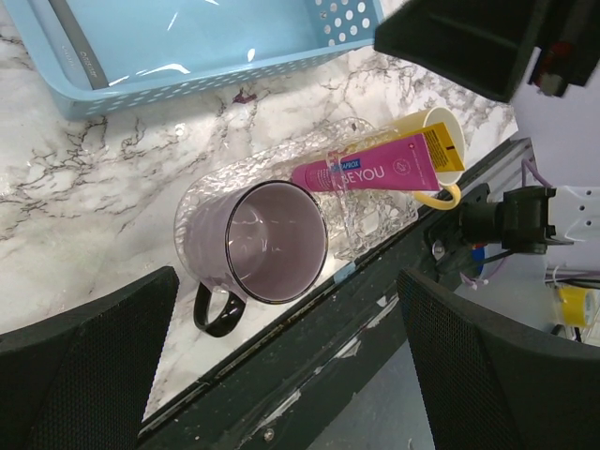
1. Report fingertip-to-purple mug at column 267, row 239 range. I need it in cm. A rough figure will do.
19 cm
